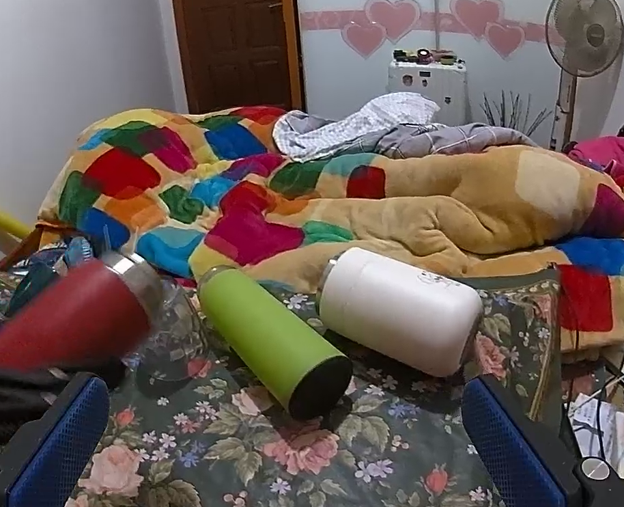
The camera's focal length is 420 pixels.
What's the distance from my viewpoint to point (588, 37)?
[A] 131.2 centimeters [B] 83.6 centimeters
[A] 131.2 centimeters
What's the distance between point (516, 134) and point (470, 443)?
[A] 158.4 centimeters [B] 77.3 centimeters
[B] 77.3 centimeters
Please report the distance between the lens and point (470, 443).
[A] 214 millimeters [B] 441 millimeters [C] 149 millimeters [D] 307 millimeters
[D] 307 millimeters
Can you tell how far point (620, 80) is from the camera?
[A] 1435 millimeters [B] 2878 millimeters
[A] 1435 millimeters
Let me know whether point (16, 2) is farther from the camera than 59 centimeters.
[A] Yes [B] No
[A] Yes
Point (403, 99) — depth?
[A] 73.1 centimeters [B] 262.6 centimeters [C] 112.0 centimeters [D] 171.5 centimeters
[C] 112.0 centimeters
